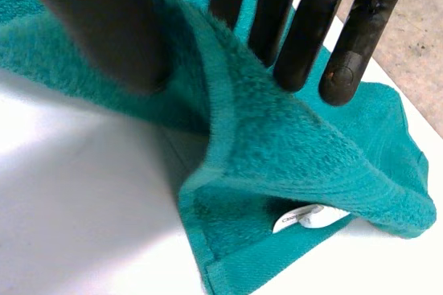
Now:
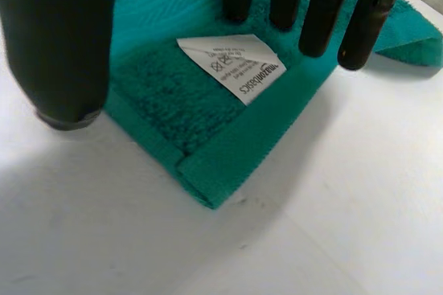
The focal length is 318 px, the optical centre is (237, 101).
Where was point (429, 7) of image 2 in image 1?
[417, 112]
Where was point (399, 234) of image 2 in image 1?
out of view
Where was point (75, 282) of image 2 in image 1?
out of view
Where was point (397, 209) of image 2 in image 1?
out of view
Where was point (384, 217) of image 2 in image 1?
out of view
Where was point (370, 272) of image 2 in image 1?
out of view
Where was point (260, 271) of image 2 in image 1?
out of view
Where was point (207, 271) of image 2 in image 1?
out of view
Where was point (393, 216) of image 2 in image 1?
out of view
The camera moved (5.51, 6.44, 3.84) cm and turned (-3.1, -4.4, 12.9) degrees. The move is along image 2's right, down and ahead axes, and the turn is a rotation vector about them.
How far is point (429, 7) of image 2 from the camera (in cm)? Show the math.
In image 1: (417, 112)
Lens distortion: small
Without the rotation = (417, 112) rotated by (3.1, 4.4, -12.9) degrees = (447, 50)
Disparity in y = 50 − 7 = 43 px
Pixels from centre = 50 − 101 = -51 px
Depth = (focal length × move down − pixels from centre × move ahead) / disparity = (318 × 6.44 − (-51) × 3.84) / 43 = (2047.92 − (-195.84)) / 43 = 2243.76 / 43 = 52.2 cm
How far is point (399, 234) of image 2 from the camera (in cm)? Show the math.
In image 1: out of view, so can't triangulate
Estimated depth ≈ 13.2 cm
